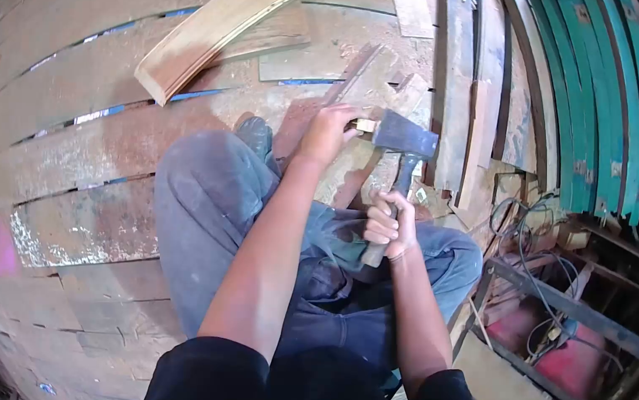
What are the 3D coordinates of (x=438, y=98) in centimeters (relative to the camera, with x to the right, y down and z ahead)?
(29.1, -25.0, 54.7)

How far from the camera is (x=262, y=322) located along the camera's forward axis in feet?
0.685

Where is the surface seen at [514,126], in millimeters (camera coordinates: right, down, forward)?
(566, -216, 567)

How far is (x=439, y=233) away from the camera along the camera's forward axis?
1.553 feet

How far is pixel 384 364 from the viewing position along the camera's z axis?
14.50 inches

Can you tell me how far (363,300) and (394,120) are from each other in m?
0.353

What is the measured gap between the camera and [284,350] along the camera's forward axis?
11.98 inches

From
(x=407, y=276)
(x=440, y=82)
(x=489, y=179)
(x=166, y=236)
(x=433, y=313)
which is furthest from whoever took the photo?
(x=489, y=179)

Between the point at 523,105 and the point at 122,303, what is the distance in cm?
122.9

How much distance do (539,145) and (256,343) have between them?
88.1 cm

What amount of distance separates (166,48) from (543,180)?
3.413 ft

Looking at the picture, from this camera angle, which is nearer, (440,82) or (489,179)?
(440,82)

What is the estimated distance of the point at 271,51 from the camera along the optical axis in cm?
43.8

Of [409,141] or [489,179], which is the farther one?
[489,179]

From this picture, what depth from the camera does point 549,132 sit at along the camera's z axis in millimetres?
526

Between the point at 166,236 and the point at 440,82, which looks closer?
the point at 166,236

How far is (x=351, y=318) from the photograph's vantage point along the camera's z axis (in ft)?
1.274

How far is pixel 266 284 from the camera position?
0.224 metres

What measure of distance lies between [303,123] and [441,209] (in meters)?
0.436

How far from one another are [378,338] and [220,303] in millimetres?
298

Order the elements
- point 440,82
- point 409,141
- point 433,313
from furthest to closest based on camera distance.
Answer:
point 440,82, point 409,141, point 433,313

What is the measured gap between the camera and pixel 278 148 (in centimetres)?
48.5

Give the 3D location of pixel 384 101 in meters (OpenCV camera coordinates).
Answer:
(0.125, -0.191, 0.462)
